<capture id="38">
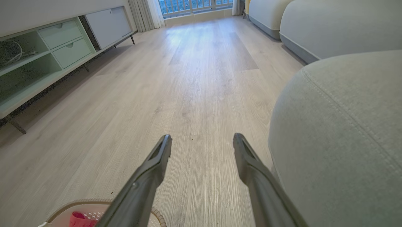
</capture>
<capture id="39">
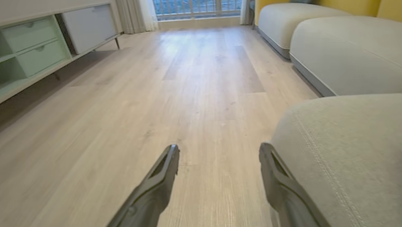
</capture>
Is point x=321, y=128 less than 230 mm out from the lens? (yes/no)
no
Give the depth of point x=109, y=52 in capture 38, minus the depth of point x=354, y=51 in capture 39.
1484 mm
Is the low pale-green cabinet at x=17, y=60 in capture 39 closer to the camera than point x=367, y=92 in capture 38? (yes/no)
no
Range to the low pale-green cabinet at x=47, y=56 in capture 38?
approximately 1158 mm
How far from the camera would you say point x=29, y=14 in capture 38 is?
approximately 1251 mm
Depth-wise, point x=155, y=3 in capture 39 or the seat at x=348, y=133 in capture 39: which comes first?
the seat at x=348, y=133 in capture 39
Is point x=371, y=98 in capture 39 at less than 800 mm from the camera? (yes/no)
yes
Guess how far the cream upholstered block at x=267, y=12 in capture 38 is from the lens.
approximately 1597 mm
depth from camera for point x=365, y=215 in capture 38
approximately 155 mm
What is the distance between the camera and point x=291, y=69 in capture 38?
approximately 1048 mm
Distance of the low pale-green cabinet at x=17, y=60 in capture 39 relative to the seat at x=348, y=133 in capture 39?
approximately 1715 mm
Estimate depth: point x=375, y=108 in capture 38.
approximately 190 mm
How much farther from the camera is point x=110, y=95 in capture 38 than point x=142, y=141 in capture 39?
178 mm
